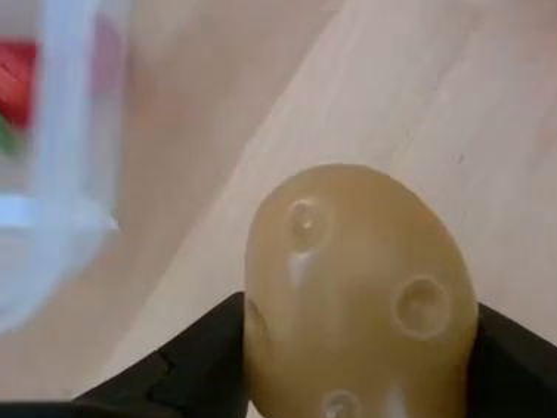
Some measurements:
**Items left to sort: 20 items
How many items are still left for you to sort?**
20 items

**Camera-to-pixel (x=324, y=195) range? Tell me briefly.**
3.2 inches or so.

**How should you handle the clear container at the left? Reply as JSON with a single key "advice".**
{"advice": "Avoid bumping its rim, and keep it upright so that the things inside don't spill."}

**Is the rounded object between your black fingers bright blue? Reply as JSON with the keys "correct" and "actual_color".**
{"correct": false, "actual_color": "tan"}

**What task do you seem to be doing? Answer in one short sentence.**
I seem to be picking up or moving a toy potato, perhaps to or from the clear container.

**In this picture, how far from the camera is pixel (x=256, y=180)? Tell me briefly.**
Approximately 7.0 inches.

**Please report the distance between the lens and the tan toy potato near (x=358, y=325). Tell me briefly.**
Approximately 2.9 inches.

